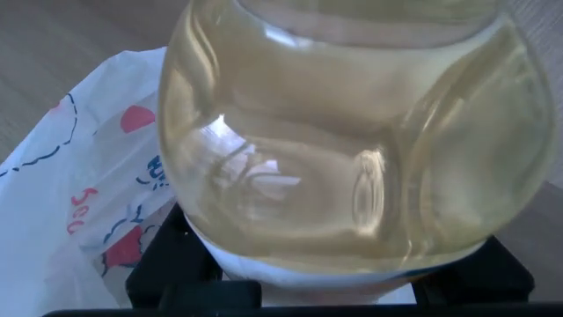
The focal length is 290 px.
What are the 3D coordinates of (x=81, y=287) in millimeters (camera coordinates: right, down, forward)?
(-127, 83, 179)

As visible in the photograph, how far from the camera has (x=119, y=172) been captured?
0.208 m

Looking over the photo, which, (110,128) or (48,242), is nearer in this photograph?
(48,242)

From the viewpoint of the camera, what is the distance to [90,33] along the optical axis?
1.322ft

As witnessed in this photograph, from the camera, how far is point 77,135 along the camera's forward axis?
180 millimetres

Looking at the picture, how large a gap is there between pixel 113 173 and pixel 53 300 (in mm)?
84

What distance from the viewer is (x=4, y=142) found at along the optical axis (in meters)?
0.284

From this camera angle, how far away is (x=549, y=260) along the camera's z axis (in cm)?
27.7

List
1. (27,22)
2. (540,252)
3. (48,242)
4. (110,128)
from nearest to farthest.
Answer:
(48,242) → (110,128) → (540,252) → (27,22)

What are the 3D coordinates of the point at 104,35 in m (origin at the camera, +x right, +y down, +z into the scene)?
(-0.252, -0.173, 0.404)

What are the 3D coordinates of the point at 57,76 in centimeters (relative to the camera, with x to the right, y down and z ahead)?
(-27.4, -9.9, 34.7)

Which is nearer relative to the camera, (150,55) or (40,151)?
(40,151)

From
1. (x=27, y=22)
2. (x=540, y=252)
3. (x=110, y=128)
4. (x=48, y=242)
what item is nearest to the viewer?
(x=48, y=242)

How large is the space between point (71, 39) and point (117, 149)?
0.983 ft

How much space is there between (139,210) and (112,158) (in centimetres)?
4.8

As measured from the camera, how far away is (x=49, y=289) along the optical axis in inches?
6.19

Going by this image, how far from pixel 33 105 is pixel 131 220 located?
0.216 meters

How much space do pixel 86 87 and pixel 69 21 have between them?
31.8cm

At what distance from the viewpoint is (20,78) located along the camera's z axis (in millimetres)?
338

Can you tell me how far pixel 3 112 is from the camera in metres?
0.306

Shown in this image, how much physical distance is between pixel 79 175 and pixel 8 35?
1.164 feet

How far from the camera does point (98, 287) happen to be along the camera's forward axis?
7.58 inches

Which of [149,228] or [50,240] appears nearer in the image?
[50,240]
